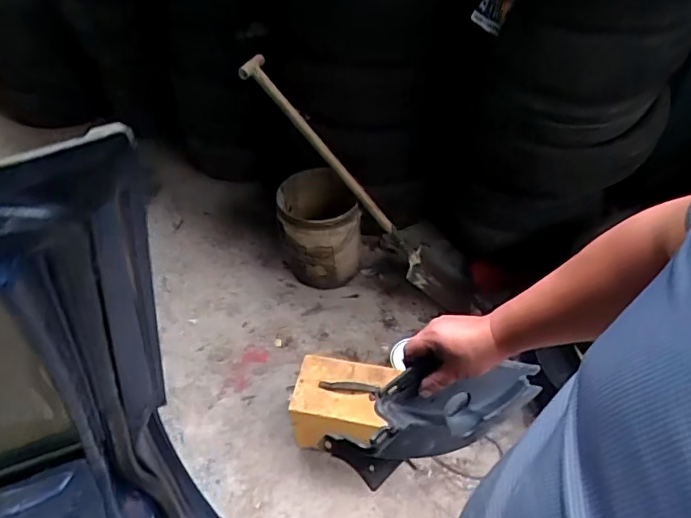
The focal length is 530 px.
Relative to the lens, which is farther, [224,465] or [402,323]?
[402,323]

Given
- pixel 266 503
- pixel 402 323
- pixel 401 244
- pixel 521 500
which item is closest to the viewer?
pixel 521 500

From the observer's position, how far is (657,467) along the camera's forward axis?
0.815 ft

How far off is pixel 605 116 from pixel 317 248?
3.396 feet

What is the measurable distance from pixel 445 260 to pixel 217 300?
883 mm

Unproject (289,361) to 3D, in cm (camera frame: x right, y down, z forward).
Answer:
(-19.1, 34.8, 180.2)

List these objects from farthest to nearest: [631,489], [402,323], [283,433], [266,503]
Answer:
[402,323] → [283,433] → [266,503] → [631,489]

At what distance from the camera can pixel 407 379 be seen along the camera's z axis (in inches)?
26.17

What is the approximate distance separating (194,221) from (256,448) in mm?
954

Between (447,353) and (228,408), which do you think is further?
(228,408)

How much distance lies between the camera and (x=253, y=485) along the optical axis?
1498mm

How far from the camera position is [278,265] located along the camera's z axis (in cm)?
206.3

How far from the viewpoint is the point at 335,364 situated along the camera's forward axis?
1502mm

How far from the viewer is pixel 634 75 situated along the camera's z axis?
155.7 centimetres

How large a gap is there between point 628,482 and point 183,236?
1948 millimetres

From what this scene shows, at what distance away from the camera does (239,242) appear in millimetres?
2069

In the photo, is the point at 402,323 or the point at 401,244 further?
the point at 401,244

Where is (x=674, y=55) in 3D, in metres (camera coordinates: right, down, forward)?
(0.951, -0.589, 1.534)

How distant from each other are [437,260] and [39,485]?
5.452 feet

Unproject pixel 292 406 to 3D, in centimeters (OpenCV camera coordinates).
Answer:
(-14.3, 39.6, 142.2)

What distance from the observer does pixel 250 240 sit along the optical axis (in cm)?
206.7

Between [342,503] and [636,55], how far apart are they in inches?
58.94

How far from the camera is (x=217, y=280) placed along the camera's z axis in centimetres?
201.1
